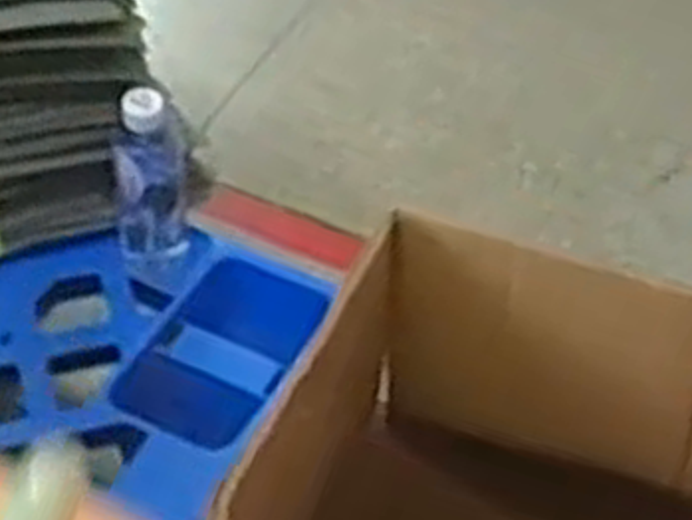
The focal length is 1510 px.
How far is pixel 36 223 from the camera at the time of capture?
1256mm

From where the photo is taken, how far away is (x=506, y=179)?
5.197 feet

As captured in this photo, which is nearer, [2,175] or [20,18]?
[20,18]

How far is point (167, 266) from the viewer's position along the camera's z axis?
125.5 cm

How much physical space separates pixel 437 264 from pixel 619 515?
231mm

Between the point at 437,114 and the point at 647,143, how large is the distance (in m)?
0.23

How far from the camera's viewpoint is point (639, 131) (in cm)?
163.6

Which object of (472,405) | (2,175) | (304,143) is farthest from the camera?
(304,143)

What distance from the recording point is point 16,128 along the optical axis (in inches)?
46.73

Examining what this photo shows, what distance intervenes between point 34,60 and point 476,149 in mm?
611

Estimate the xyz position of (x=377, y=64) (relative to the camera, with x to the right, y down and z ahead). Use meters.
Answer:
(0.036, -0.222, 1.720)

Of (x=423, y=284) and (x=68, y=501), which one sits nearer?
(x=68, y=501)

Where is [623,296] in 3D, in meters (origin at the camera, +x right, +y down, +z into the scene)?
(0.144, 0.019, 0.790)

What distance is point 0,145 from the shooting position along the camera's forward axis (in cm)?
120.2

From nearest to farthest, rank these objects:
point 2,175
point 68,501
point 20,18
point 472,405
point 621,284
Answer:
point 68,501, point 621,284, point 472,405, point 20,18, point 2,175

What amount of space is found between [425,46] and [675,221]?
376mm

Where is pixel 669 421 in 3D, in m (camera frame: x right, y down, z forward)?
(0.176, 0.088, 0.829)

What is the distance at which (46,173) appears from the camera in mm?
1259

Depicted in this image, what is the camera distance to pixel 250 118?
5.310 ft

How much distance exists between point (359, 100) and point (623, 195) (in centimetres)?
31.3

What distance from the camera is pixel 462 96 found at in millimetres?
1684

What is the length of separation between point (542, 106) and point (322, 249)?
0.39 metres

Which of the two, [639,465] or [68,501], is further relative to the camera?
[639,465]
